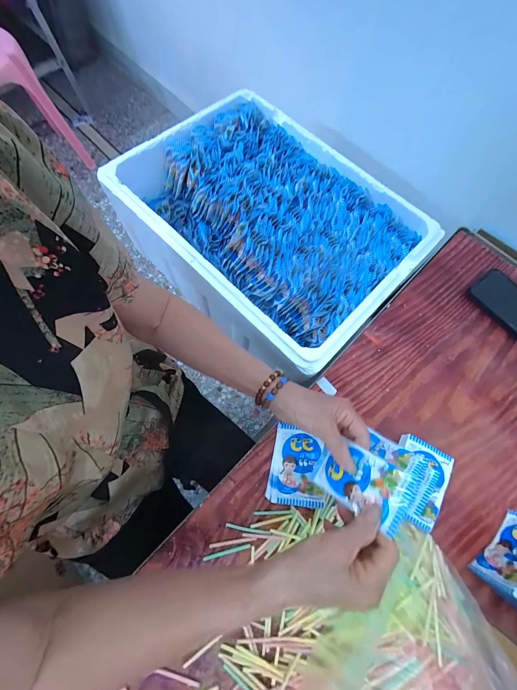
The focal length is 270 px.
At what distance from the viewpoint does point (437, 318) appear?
486 mm

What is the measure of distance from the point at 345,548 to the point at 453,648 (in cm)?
21.1

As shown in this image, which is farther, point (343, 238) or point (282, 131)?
point (282, 131)

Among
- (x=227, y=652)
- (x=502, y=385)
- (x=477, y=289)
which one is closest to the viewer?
(x=227, y=652)

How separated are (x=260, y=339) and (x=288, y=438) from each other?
16.4 centimetres

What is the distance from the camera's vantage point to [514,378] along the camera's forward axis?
45.2 cm

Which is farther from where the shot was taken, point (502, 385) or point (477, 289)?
point (477, 289)

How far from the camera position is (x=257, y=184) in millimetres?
581

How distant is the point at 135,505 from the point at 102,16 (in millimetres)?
2300

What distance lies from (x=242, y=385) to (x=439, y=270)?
445mm

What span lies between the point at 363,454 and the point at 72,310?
0.333m

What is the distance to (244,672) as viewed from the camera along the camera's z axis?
12.95 inches

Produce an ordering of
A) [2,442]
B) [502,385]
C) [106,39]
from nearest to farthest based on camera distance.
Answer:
[2,442]
[502,385]
[106,39]

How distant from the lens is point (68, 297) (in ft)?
0.709

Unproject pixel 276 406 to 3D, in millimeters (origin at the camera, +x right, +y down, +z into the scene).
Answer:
(22, 76, 339)

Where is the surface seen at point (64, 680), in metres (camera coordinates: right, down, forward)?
(-0.156, 0.269, 0.222)

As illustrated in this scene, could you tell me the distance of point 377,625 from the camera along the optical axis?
324mm

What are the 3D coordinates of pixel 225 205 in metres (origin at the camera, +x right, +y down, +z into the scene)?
(-0.069, -0.295, 0.572)

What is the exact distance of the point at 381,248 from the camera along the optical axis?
21.19 inches

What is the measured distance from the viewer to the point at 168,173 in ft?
1.999

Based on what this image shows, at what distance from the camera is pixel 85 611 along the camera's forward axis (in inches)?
9.94

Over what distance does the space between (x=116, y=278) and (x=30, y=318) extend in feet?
0.309
